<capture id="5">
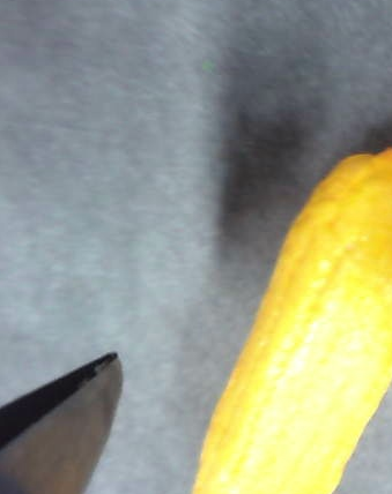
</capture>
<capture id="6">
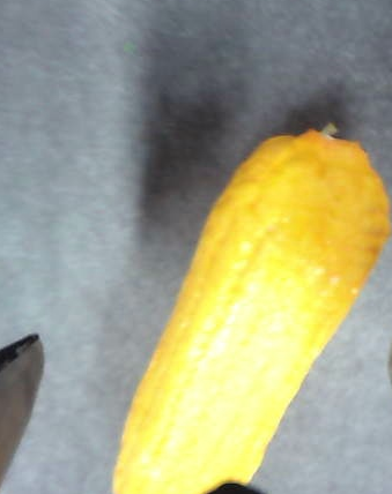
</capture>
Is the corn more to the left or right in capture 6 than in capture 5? left
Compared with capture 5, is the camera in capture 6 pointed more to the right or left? right
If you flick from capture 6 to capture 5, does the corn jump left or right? right
